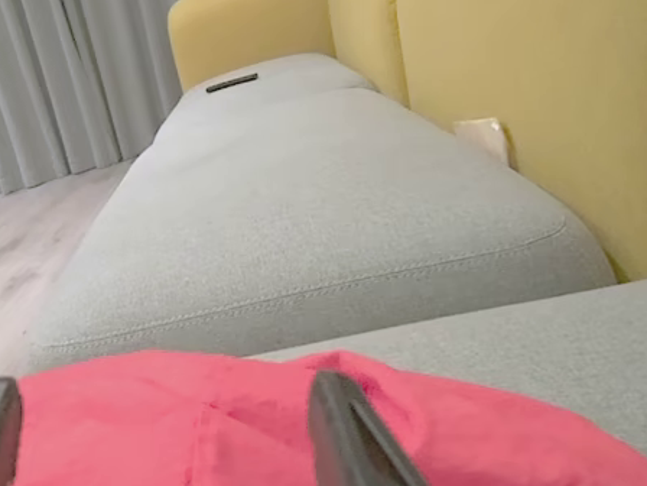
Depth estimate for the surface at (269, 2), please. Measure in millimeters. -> 2792 millimeters
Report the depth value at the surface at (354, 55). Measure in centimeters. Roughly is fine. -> 222 centimeters
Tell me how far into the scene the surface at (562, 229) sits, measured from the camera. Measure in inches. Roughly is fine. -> 27 inches
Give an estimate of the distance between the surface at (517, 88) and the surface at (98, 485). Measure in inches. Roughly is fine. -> 31 inches
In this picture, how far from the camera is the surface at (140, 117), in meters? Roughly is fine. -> 3.75 meters
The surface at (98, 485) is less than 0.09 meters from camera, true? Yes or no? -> no
